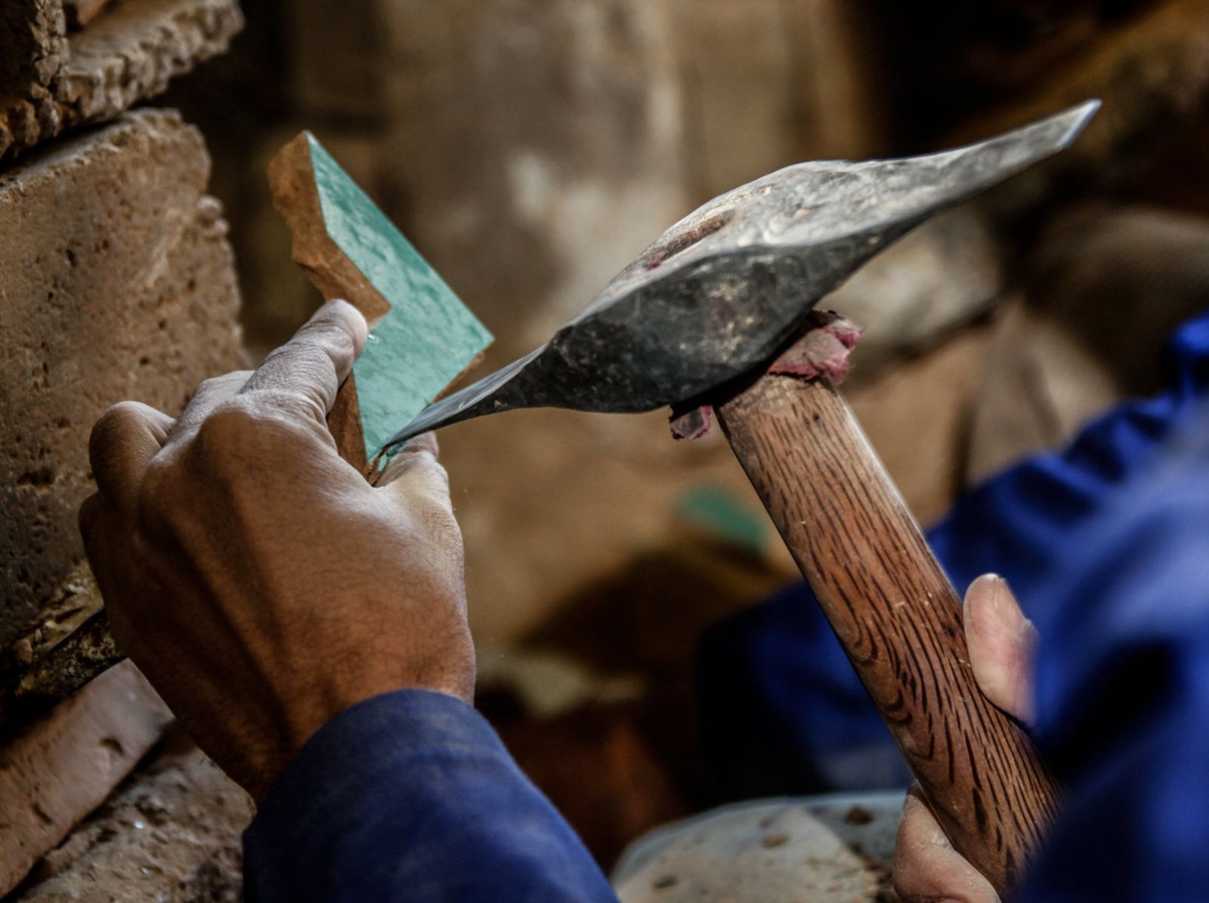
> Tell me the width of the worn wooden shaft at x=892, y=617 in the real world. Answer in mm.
31 millimeters.
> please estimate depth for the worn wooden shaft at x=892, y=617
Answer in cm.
39.2 centimeters.
